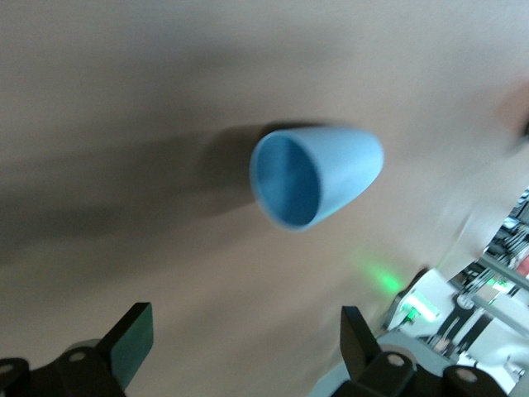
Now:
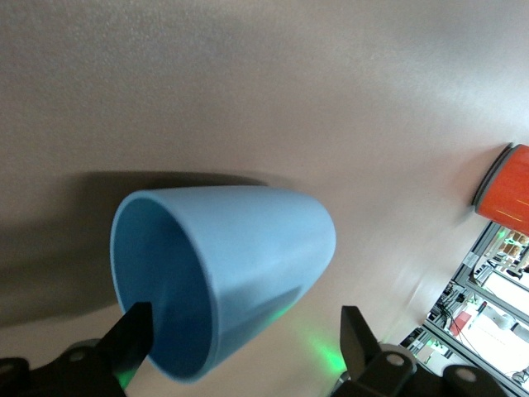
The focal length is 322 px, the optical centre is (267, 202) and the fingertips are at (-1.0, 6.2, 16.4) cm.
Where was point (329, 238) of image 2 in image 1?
[378, 159]
